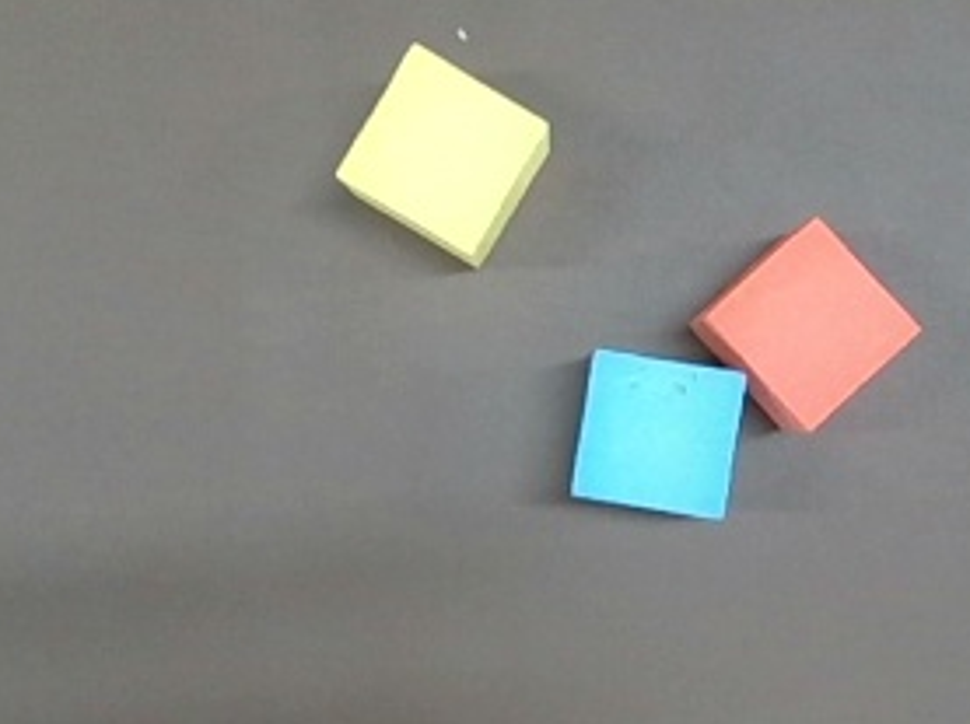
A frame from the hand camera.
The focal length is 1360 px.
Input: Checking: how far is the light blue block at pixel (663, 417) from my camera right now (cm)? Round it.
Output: The light blue block at pixel (663, 417) appears at a camera distance of 53 cm.
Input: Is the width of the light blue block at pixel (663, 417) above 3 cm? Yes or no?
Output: yes
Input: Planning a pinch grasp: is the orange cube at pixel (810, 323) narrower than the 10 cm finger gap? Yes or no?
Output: yes
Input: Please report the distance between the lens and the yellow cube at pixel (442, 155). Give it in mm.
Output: From the viewpoint of this photo, the yellow cube at pixel (442, 155) is 523 mm away.
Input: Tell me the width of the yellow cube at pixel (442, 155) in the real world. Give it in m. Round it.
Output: The yellow cube at pixel (442, 155) is approximately 0.07 m in width.
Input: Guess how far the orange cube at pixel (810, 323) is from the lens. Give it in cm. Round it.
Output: In this image, the depth of the orange cube at pixel (810, 323) is roughly 53 cm.
